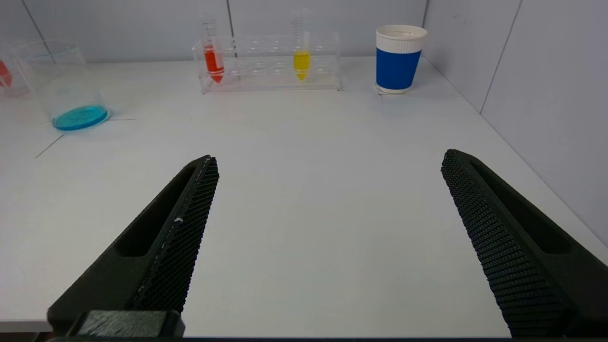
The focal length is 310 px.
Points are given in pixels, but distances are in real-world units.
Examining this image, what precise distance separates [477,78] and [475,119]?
2.71 inches

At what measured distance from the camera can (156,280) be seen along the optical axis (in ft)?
0.239

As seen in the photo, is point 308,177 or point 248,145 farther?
point 248,145

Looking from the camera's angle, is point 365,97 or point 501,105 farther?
point 365,97

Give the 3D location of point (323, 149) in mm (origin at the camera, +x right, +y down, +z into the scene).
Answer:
(21, -31, 381)

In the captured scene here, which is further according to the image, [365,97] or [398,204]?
[365,97]

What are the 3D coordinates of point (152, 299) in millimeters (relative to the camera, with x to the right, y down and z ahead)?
(-36, 29, 71)

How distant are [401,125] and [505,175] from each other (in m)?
0.141

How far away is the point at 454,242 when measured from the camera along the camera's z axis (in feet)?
0.870

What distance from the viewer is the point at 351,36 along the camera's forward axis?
2.132 feet

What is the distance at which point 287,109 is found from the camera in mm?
469

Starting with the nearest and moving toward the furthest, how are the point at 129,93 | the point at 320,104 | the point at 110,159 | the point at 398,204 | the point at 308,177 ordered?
the point at 398,204
the point at 308,177
the point at 110,159
the point at 320,104
the point at 129,93

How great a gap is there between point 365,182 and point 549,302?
26.4 centimetres

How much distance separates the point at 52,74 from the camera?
1.283 feet

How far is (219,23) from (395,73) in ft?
1.260

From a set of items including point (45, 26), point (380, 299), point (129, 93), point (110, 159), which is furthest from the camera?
point (45, 26)

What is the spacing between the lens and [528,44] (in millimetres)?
345

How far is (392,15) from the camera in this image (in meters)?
0.629

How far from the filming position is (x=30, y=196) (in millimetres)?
325

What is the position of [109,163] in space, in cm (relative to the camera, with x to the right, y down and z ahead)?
(-23.7, -1.4, 36.9)

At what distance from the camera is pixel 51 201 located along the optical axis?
12.55 inches

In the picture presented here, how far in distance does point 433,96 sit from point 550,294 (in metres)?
0.477

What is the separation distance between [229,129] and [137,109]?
0.172 meters
